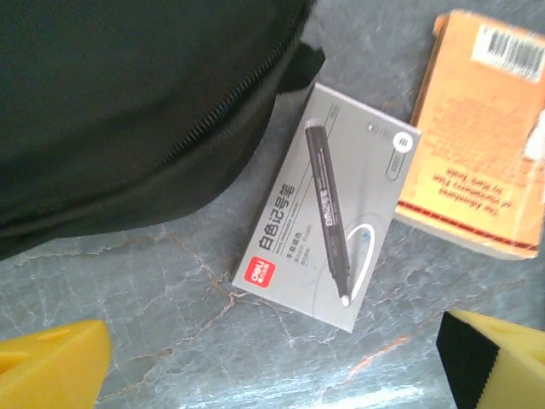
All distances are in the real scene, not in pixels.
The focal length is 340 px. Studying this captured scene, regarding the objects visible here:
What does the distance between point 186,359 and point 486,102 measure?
29.1 centimetres

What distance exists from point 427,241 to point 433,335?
2.81 inches

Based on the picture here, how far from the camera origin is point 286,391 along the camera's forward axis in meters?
0.236

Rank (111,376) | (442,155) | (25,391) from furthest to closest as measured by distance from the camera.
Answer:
(442,155), (111,376), (25,391)

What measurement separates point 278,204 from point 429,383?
0.180 metres

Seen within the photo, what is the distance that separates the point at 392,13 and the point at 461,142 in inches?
4.96

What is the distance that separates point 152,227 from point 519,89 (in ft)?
0.973

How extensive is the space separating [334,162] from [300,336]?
0.416 ft

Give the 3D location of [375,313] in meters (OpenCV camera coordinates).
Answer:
(0.081, 0.081, 0.250)

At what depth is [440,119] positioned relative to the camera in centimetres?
25.0

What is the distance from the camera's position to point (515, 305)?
10.43 inches

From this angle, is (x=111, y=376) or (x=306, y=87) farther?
(x=306, y=87)

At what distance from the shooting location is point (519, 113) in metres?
0.254

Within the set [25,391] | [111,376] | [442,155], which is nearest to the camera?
[25,391]

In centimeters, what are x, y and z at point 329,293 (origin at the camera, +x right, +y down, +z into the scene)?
(3.9, 5.6, 21.3)

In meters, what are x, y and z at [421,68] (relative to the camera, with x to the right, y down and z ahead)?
(0.129, -0.114, 0.278)

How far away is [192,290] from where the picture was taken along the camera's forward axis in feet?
0.773

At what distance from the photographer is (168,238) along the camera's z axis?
0.778 ft

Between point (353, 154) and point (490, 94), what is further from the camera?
point (490, 94)

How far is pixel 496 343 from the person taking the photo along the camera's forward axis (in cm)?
7.0

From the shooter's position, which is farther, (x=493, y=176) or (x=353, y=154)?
(x=493, y=176)

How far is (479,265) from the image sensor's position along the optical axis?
265 millimetres

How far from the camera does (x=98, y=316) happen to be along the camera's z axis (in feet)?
0.741
